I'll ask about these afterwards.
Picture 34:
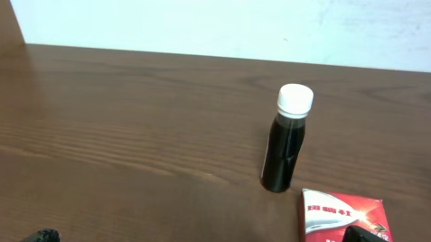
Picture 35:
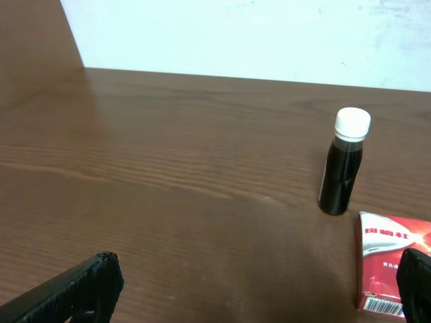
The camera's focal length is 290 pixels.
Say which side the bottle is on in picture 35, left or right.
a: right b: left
a
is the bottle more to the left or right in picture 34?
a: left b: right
b
